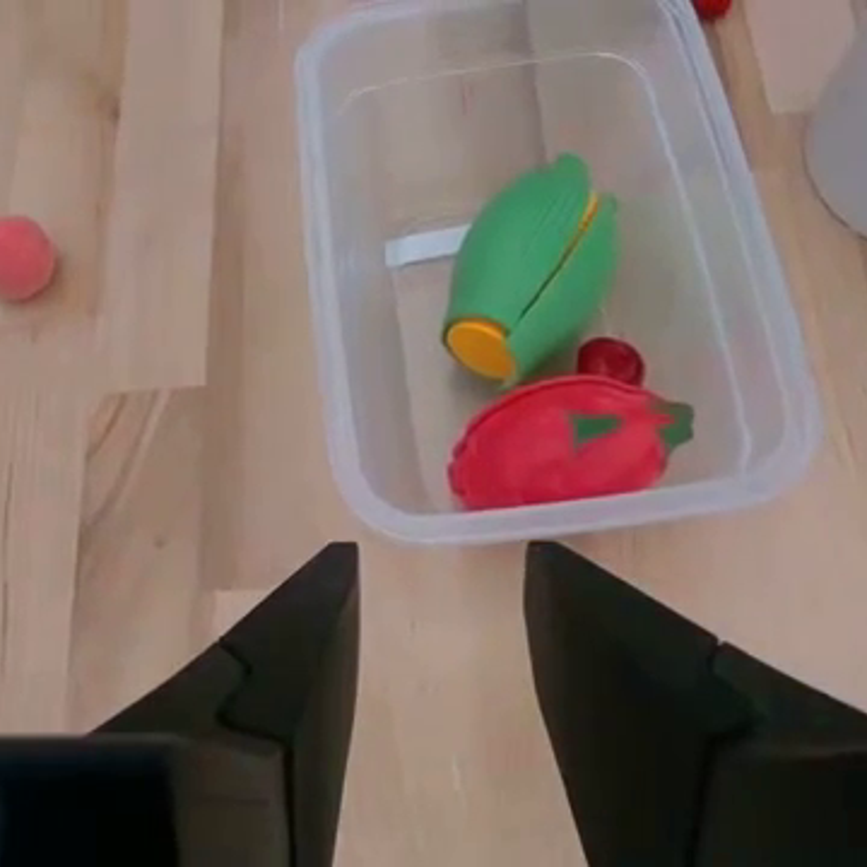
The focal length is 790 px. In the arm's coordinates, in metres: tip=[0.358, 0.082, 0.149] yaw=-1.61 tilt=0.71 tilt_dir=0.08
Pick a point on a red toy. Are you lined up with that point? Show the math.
Red toy: at (574, 441)
Where the gripper would land if lowered vertically: (464, 658)
Gap right in the image ≈ 0.035 m
Gap up in the image ≈ 0.058 m
Image right, in the arm's axes = (cos(yaw), sin(yaw)) = (cos(-1.61), sin(-1.61)) = (-0.039, -0.999)
Image up, in the arm's axes = (-sin(yaw), cos(yaw)) = (0.999, -0.039)
Move = gap right * image right + gap up * image up = 0.035 * (-0.039, -0.999) + 0.058 * (0.999, -0.039) = (0.057, -0.037) m
New position = tip + move = (0.358, 0.082) + (0.057, -0.037) = (0.415, 0.045) m
Length of the move = sqrt(0.057^2 + (-0.037)^2) = 0.068 m
Lined up (within 0.02 m)? 0.068 >= 0.02, so no
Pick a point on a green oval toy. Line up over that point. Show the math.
Green oval toy: at (538, 251)
Where the gripper would land if lowered vertically: (464, 658)
Gap right in the image ≈ 0.027 m
Gap up in the image ≈ 0.122 m
Image right, in the arm's axes = (cos(yaw), sin(yaw)) = (cos(-1.61), sin(-1.61)) = (-0.039, -0.999)
Image up, in the arm's axes = (-sin(yaw), cos(yaw)) = (0.999, -0.039)
Move = gap right * image right + gap up * image up = 0.027 * (-0.039, -0.999) + 0.122 * (0.999, -0.039) = (0.121, -0.032) m
New position = tip + move = (0.358, 0.082) + (0.121, -0.032) = (0.479, 0.050) m
Length of the move = sqrt(0.121^2 + (-0.032)^2) = 0.125 m
Lined up before the move (within 0.02 m)? 0.125 >= 0.02, so no
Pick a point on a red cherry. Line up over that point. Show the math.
Red cherry: at (608, 357)
Where the gripper would land if lowered vertically: (464, 658)
Gap right in the image ≈ 0.051 m
Gap up in the image ≈ 0.096 m
Image right, in the arm's axes = (cos(yaw), sin(yaw)) = (cos(-1.61), sin(-1.61)) = (-0.039, -0.999)
Image up, in the arm's axes = (-sin(yaw), cos(yaw)) = (0.999, -0.039)
Move = gap right * image right + gap up * image up = 0.051 * (-0.039, -0.999) + 0.096 * (0.999, -0.039) = (0.094, -0.055) m
New position = tip + move = (0.358, 0.082) + (0.094, -0.055) = (0.452, 0.027) m
Length of the move = sqrt(0.094^2 + (-0.055)^2) = 0.109 m
Lined up before the move (within 0.02 m)? 0.109 >= 0.02, so no
